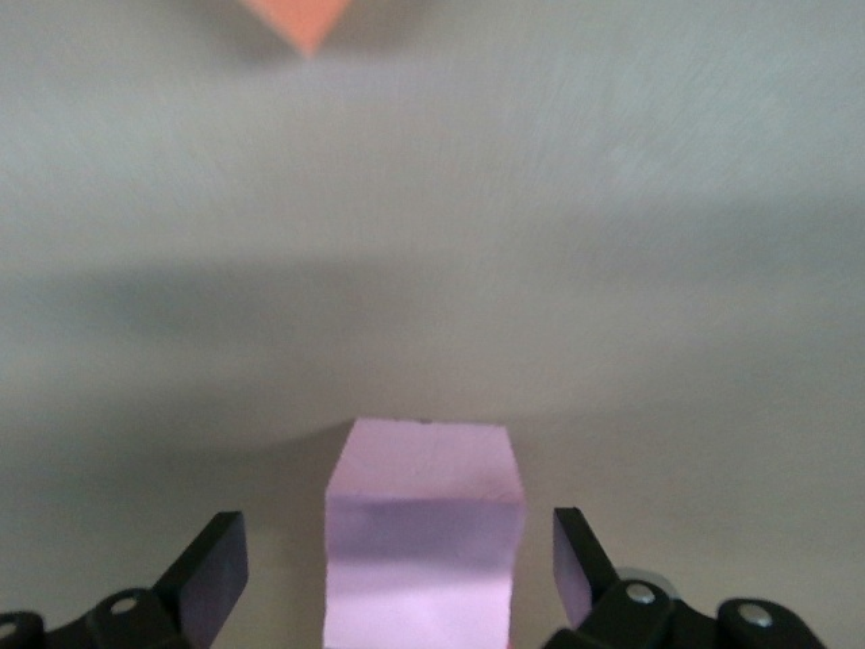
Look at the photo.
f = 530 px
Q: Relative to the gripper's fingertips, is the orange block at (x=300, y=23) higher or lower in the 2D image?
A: Higher
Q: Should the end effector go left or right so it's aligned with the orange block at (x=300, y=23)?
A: Left
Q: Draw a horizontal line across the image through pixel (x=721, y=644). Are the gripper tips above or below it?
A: Above
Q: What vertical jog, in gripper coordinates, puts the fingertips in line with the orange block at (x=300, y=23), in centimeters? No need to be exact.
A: Up: 15 centimetres
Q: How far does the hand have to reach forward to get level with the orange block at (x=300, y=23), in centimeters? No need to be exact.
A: 2 centimetres
